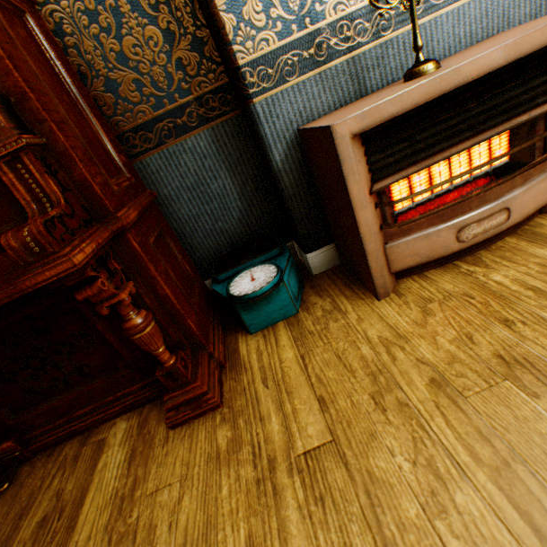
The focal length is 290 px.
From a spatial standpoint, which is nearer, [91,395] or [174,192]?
[91,395]

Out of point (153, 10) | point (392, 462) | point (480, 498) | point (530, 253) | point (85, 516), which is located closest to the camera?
point (480, 498)

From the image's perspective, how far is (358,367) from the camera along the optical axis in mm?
1241

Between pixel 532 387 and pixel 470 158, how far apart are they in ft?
3.68

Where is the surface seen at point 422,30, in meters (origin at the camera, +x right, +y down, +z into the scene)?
(0.78, -1.28, 1.52)

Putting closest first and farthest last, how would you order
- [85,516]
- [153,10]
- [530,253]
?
[85,516], [530,253], [153,10]

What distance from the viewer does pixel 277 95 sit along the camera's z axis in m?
1.52

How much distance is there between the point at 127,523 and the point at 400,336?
4.29ft

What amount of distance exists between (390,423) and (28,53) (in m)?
1.96

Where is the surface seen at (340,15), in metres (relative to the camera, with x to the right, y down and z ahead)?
(0.33, -1.27, 1.43)

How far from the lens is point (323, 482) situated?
93cm

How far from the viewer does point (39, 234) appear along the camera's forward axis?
33.5 inches

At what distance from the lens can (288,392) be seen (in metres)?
1.28

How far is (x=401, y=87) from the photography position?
1.24 metres

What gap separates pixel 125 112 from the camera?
1696 millimetres

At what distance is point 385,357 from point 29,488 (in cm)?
182

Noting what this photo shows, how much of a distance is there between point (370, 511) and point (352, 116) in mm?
1333

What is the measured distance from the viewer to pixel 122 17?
152cm

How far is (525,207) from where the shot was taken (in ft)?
4.81

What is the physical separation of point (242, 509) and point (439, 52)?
232 centimetres

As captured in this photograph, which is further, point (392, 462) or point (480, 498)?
point (392, 462)

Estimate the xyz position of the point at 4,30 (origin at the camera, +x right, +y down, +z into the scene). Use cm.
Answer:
(-94, -84, 99)

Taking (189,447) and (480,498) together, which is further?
(189,447)
